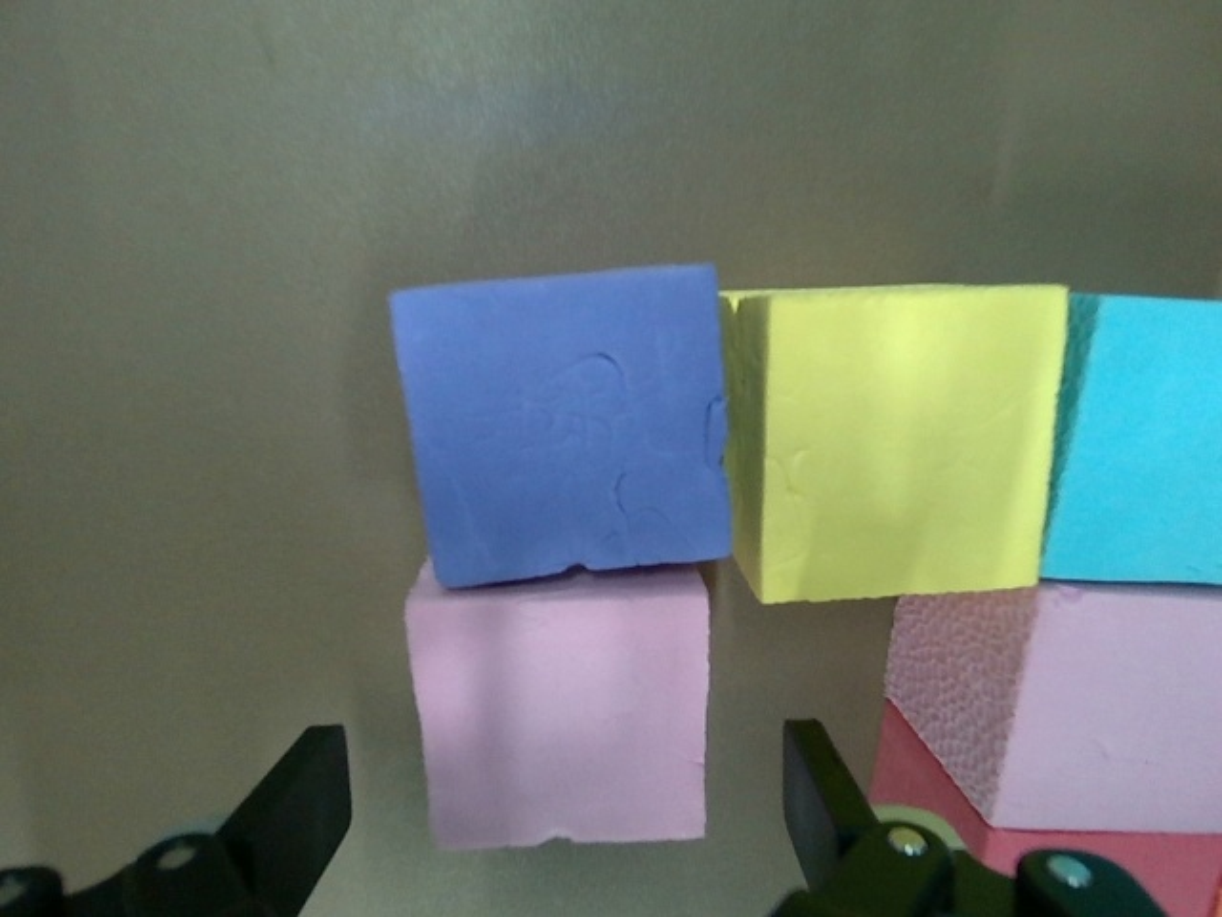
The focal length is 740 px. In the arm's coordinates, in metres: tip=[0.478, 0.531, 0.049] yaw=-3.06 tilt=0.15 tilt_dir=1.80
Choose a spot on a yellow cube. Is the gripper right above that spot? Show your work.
Yellow cube: pixel (894, 438)
Where the gripper would land: (566, 730)
Error right in the image ~ 0.065 m
Error up in the image ~ 0.067 m
Image right, in the arm's axes = (cos(yaw), sin(yaw)) = (cos(-3.06), sin(-3.06)) = (-0.997, -0.082)
Image up, in the arm's axes = (-sin(yaw), cos(yaw)) = (0.082, -0.997)
Move = error right * image right + error up * image up = 0.065 * (-0.997, -0.082) + 0.067 * (0.082, -0.997) = (-0.059, -0.072) m
New position = tip + move = (0.478, 0.531) + (-0.059, -0.072) = (0.419, 0.459) m
Distance to move = sqrt((-0.059)**2 + (-0.072)**2) = 0.093 m
Lined up (within 0.02 m)? 0.093 >= 0.02, so no
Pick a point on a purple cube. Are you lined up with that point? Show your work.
Purple cube: pixel (556, 423)
Where the gripper would land: (566, 730)
Error right in the image ~ 0.000 m
Error up in the image ~ 0.071 m
Image right, in the arm's axes = (cos(yaw), sin(yaw)) = (cos(-3.06), sin(-3.06)) = (-0.997, -0.082)
Image up, in the arm's axes = (-sin(yaw), cos(yaw)) = (0.082, -0.997)
Move = error right * image right + error up * image up = 0.000 * (-0.997, -0.082) + 0.071 * (0.082, -0.997) = (0.006, -0.071) m
New position = tip + move = (0.478, 0.531) + (0.006, -0.071) = (0.484, 0.460) m
Distance to move = sqrt(0.006**2 + (-0.071)**2) = 0.071 m
Lined up (within 0.02 m)? 0.071 >= 0.02, so no
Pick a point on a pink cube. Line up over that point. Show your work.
Pink cube: pixel (562, 703)
Where the gripper would land: (566, 730)
Error right in the image ~ -0.001 m
Error up in the image ~ 0.014 m
Image right, in the arm's axes = (cos(yaw), sin(yaw)) = (cos(-3.06), sin(-3.06)) = (-0.997, -0.082)
Image up, in the arm's axes = (-sin(yaw), cos(yaw)) = (0.082, -0.997)
Move = error right * image right + error up * image up = -0.001 * (-0.997, -0.082) + 0.014 * (0.082, -0.997) = (0.002, -0.014) m
New position = tip + move = (0.478, 0.531) + (0.002, -0.014) = (0.480, 0.517) m
Distance to move = sqrt(0.002**2 + (-0.014)**2) = 0.014 m
Lined up to begin with (within 0.02 m)? 0.014 < 0.02, so yes
